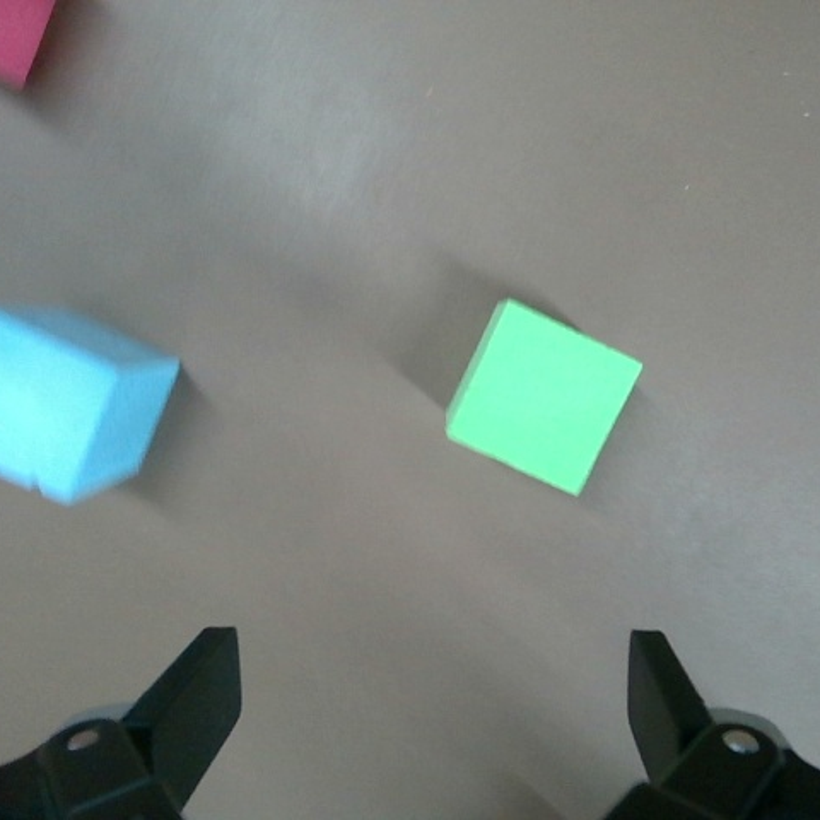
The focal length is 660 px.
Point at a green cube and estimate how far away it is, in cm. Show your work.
Position in the image: (544, 395)
Opposite edges: (470, 363), (610, 431)
Size in pixels = sqrt((610 - 470)^2 + (431 - 363)^2) = 156 px
True size: about 6.3 cm
Depth = focal length * true size / size in pixels = 660 * 6.3 / 156 = 26.7 cm
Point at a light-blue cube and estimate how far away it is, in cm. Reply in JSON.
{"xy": [52, 402], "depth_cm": 26.5}
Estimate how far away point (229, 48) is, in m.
0.30
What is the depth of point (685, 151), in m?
0.31
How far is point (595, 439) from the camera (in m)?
0.27
